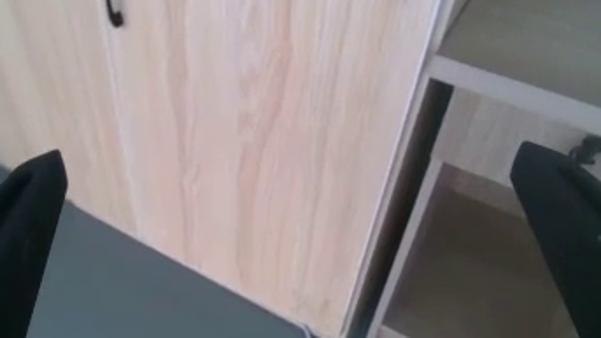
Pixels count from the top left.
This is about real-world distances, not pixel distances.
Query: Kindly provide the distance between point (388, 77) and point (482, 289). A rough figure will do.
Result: roughly 23 in
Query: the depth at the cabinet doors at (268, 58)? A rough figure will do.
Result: roughly 27 in
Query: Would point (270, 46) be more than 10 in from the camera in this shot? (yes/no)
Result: yes
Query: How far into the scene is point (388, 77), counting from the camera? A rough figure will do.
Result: roughly 25 in
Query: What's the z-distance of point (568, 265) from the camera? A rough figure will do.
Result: roughly 5 in
